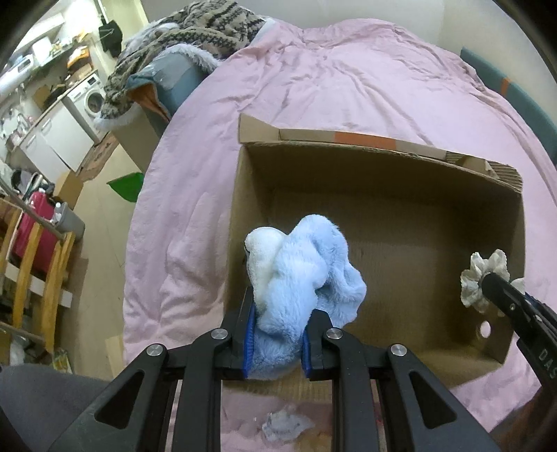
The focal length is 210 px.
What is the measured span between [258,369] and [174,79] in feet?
1.627

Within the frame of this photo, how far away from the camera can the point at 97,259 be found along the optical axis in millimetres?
933

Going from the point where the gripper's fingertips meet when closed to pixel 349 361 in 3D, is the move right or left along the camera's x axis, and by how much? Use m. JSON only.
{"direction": "right", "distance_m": 0.025}

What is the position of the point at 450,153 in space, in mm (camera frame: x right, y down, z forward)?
(281, -133, 238)

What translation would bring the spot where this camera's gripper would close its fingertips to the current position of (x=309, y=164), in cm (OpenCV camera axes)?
(2.7, -9.2, 3.2)

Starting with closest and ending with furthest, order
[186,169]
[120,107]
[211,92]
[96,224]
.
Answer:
1. [186,169]
2. [211,92]
3. [120,107]
4. [96,224]

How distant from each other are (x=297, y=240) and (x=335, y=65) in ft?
2.816

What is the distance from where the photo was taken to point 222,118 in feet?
1.206

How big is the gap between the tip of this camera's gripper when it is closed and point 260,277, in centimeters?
3.1

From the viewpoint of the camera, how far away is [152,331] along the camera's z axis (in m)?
0.258

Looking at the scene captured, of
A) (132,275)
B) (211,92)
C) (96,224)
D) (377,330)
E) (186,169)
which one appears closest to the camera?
(377,330)

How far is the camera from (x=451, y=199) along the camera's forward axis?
0.570ft

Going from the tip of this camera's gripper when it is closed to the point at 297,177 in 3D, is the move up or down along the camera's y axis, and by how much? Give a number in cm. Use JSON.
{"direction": "up", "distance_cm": 8.9}

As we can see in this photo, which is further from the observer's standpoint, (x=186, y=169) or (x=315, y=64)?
(x=315, y=64)

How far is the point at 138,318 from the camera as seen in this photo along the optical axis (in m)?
0.260

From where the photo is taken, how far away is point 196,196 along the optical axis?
0.305 meters

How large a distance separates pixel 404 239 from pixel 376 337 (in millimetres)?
116

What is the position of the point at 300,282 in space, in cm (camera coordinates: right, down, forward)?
(1.1, 2.1, 9.3)

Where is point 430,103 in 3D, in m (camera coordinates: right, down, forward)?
(0.474, -0.406, 0.431)

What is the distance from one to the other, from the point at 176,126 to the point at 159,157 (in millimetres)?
72

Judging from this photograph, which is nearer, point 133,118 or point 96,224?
point 133,118

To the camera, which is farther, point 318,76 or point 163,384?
point 318,76

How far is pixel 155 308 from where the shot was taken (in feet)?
0.872

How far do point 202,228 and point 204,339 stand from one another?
232 mm

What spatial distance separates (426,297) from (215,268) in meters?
0.267

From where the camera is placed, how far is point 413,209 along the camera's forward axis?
21.5 centimetres

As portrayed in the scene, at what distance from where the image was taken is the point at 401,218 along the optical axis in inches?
8.55
